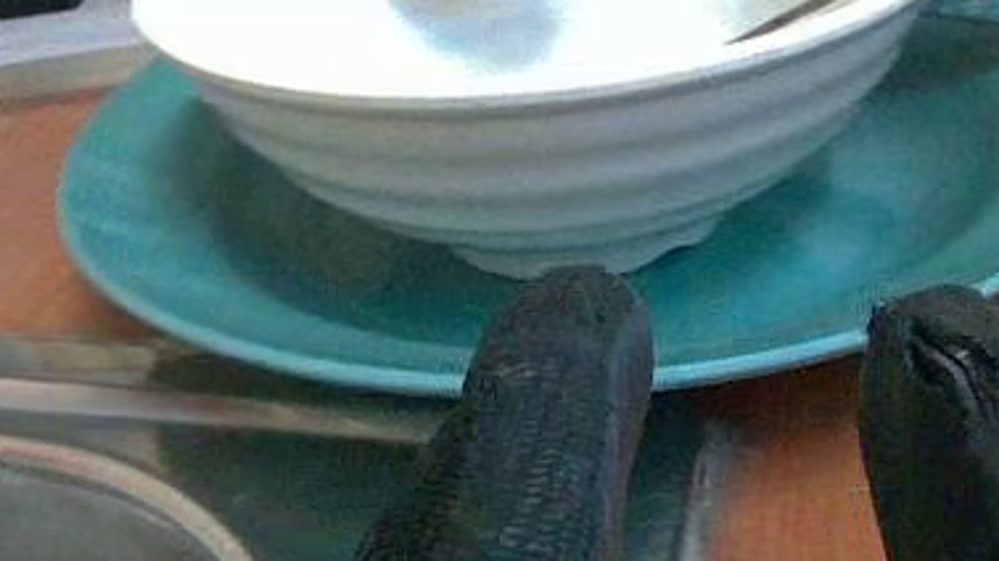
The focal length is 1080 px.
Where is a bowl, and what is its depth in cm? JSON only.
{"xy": [527, 99], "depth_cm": 14.7}
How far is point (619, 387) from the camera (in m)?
0.081
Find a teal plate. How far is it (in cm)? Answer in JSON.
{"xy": [997, 149], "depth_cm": 22.9}
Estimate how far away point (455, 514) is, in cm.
6.5
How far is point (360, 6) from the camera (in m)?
0.259
